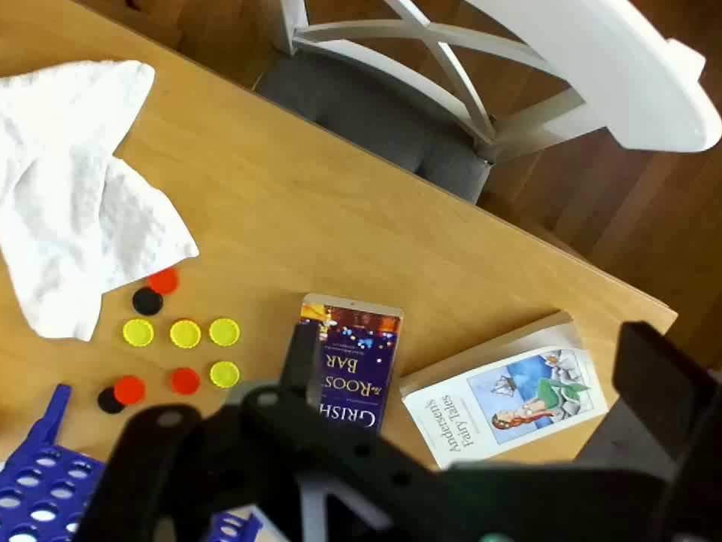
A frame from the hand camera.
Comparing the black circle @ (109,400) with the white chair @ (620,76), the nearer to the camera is the white chair.
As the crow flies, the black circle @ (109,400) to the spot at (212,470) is 60 centimetres.
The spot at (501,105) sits 131 centimetres from the camera.
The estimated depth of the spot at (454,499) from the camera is 8 centimetres.
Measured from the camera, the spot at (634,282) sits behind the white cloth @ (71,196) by 87 centimetres.
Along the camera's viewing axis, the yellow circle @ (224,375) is 63 centimetres out.
